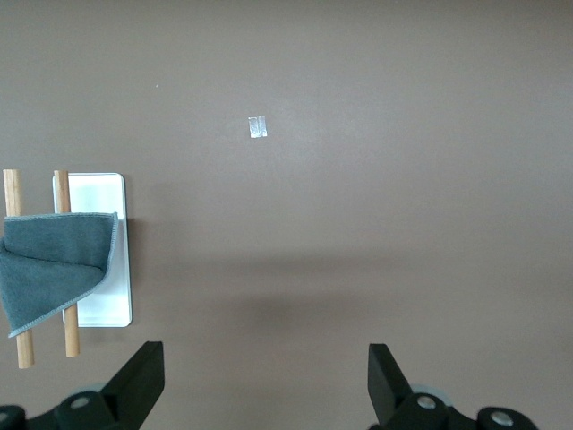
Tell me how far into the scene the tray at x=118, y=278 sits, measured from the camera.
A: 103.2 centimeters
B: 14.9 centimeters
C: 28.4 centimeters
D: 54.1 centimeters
D: 54.1 centimeters
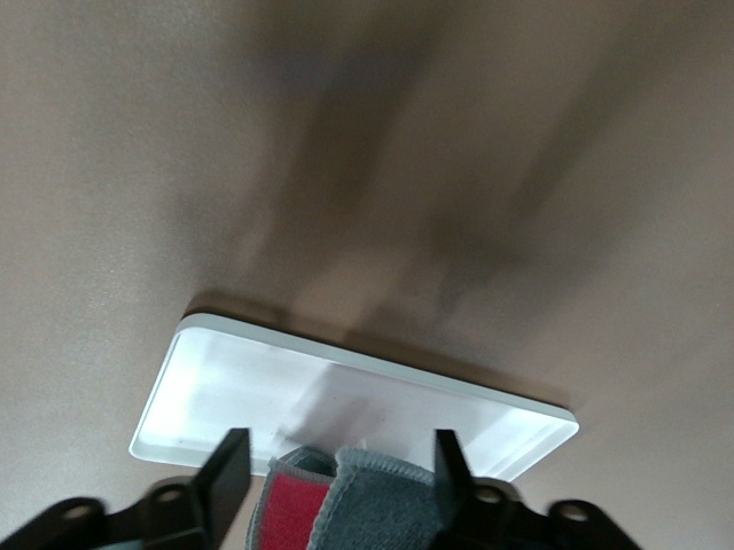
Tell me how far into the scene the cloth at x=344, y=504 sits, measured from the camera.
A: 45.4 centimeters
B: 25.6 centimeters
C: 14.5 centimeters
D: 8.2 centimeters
C: 14.5 centimeters
